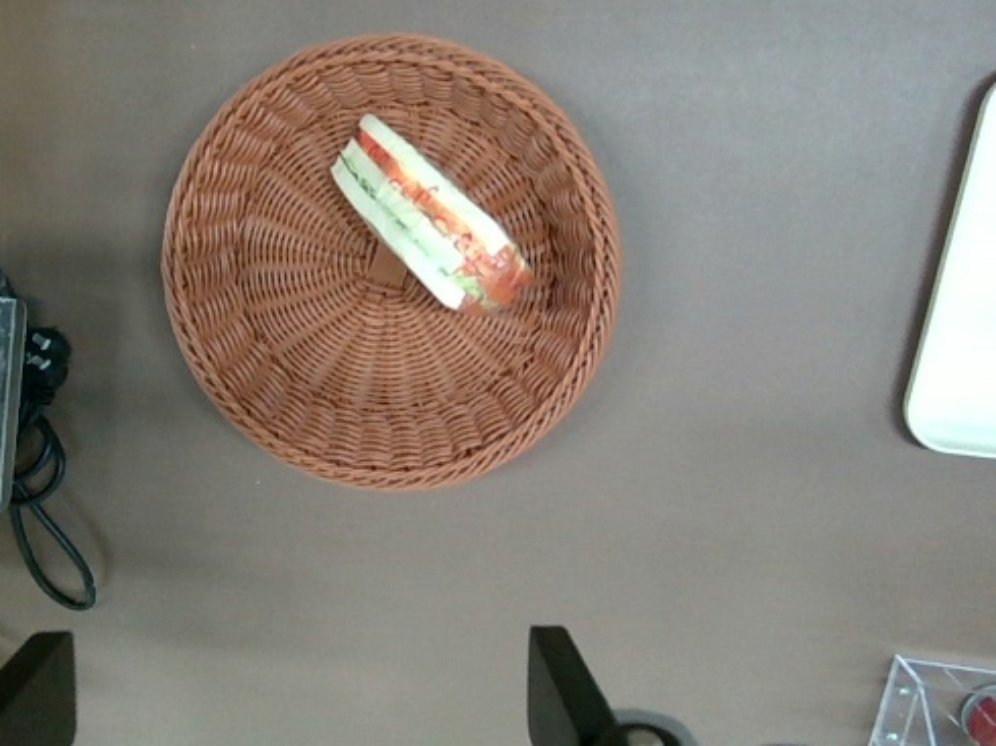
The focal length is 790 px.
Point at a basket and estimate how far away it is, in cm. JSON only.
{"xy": [249, 330], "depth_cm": 56.0}
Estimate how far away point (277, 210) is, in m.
0.54
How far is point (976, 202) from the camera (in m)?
0.52
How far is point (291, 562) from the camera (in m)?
0.62
